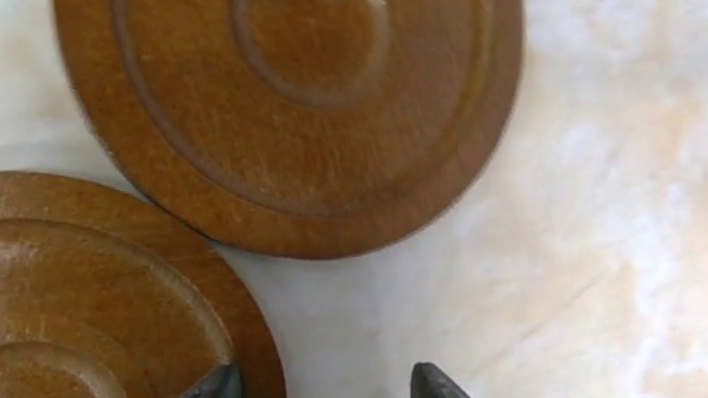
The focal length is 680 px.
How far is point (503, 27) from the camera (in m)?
0.17
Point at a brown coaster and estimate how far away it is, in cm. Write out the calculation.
Pixel: (290, 33)
Edge pixels: (72, 79), (517, 79)
Apparent span = 517 - 72 = 445 px
True span: about 10.6 cm
Depth = focal length * true span / apparent span = 680 * 10.6 / 445 = 16.2 cm
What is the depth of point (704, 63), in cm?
20.2
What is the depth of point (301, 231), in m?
0.15
